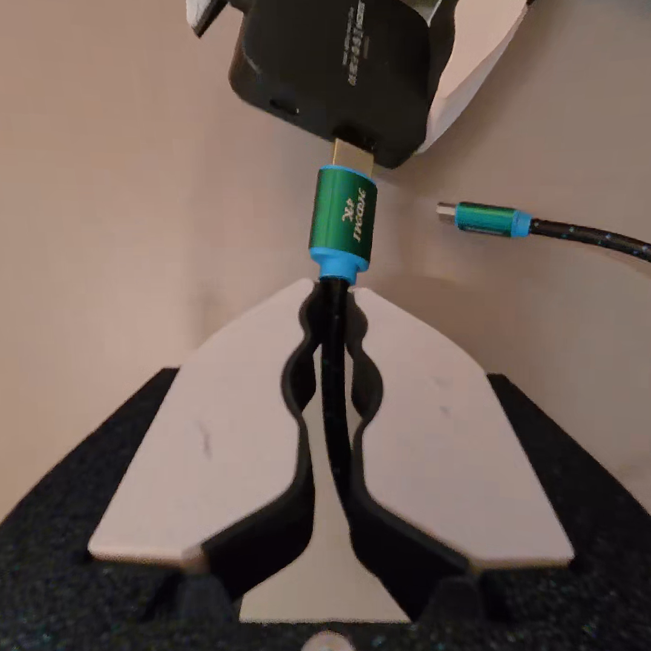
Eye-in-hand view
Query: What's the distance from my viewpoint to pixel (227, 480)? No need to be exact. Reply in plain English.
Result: About 7 cm from the camera.
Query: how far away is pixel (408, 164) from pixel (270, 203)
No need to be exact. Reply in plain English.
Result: They're about 7 cm apart.
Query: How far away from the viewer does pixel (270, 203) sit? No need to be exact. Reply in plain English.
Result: 25 cm from the camera.
